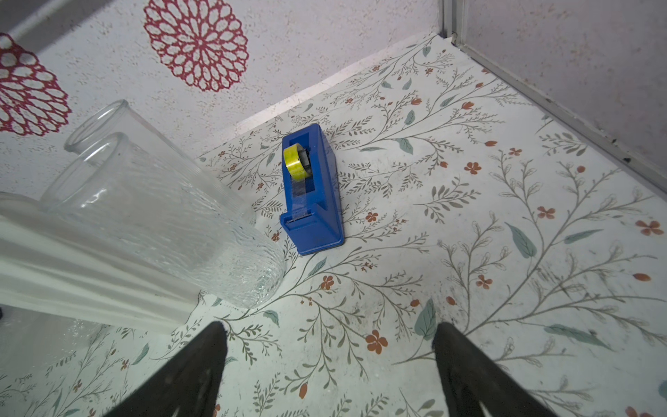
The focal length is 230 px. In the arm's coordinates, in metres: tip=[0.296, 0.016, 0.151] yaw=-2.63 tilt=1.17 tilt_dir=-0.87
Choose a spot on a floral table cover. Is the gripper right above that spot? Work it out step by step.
Floral table cover: at (503, 233)
Where the gripper would land: (398, 371)
Error right in the picture ≈ 0.118 m
Error up in the picture ≈ 0.100 m
Picture right, in the arm's axes = (cos(yaw), sin(yaw)) = (cos(-2.63), sin(-2.63)) = (-0.872, -0.490)
Picture up, in the arm's axes = (-sin(yaw), cos(yaw)) = (0.490, -0.872)
Move = error right * picture right + error up * picture up = 0.118 * (-0.872, -0.490) + 0.100 * (0.490, -0.872) = (-0.054, -0.145) m
Target = tip + move = (0.296, 0.016) + (-0.054, -0.145) = (0.242, -0.129) m
Distance to move = sqrt((-0.054)^2 + (-0.145)^2) = 0.155 m
Lined up (within 0.02 m)? 0.155 >= 0.02, so no
